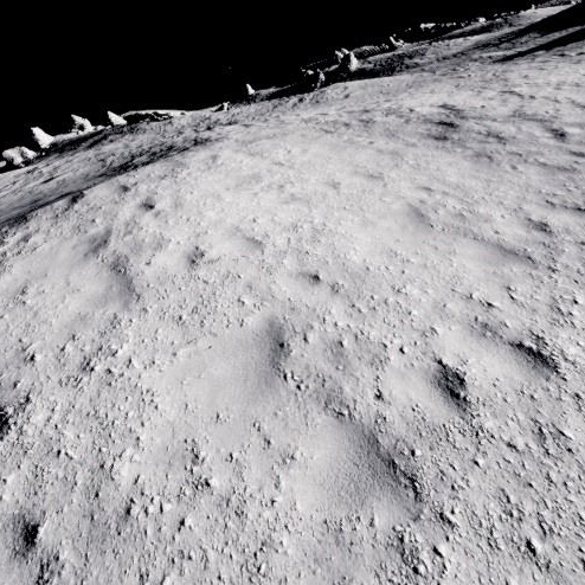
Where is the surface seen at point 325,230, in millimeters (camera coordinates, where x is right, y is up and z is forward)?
(596, 1158, 6870)

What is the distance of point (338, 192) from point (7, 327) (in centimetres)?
648

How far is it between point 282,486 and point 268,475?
0.16 m

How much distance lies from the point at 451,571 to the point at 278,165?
9.44 m

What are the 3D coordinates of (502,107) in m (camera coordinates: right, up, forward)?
(8.01, 7.09, 14.00)

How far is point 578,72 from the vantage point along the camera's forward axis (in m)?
16.5

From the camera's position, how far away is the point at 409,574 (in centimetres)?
293

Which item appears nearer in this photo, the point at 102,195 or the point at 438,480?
the point at 438,480

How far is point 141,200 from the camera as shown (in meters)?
8.13

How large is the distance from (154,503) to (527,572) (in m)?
2.93

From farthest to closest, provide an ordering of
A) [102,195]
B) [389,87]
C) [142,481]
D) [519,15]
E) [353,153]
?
[519,15], [389,87], [353,153], [102,195], [142,481]

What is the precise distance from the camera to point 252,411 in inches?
159

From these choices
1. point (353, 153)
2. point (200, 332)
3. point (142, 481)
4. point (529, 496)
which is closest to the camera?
point (529, 496)

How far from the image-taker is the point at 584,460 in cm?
342

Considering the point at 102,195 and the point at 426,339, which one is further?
the point at 102,195

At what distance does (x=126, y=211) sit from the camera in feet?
25.5

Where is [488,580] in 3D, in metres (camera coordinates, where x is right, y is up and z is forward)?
(1.39, -2.03, 2.87)

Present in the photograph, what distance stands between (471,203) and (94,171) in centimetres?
1724

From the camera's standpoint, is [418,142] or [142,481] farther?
[418,142]

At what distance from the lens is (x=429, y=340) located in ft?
15.0

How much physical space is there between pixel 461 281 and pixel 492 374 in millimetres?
1656

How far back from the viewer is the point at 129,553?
3175mm

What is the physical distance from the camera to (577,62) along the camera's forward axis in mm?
18676
